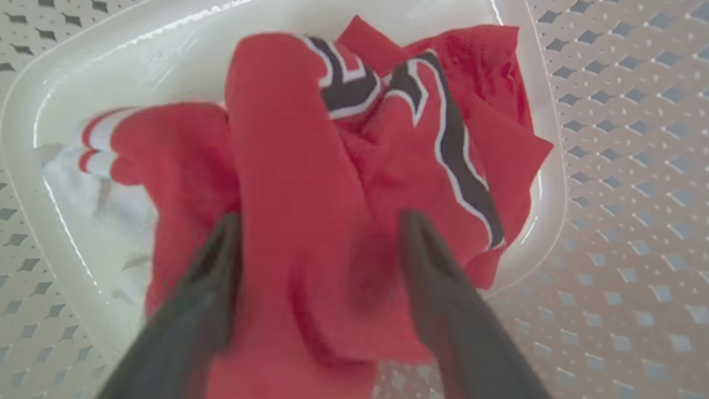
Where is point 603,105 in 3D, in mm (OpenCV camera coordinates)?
(112, -42, 200)

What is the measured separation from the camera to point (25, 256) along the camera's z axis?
0.174 meters

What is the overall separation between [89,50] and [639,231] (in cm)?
26.3

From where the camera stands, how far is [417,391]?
0.201 m

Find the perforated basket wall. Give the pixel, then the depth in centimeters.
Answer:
[653, 68], 17.1 centimeters

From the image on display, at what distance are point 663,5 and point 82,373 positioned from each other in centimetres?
27.4

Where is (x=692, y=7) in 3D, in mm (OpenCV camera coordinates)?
(113, -65, 146)

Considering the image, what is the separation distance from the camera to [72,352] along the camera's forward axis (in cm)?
18.3

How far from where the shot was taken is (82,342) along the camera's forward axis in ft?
0.623

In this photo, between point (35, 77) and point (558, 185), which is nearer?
point (35, 77)

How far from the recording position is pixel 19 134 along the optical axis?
17.9 cm

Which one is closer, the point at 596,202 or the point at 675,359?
the point at 675,359

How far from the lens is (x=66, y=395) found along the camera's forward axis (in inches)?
6.75

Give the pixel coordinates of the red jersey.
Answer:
(318, 158)

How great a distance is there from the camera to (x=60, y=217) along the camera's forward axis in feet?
0.624

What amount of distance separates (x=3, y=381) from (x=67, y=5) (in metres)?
0.144

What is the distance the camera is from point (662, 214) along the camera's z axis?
0.190 m

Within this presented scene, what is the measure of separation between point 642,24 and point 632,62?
0.65 inches
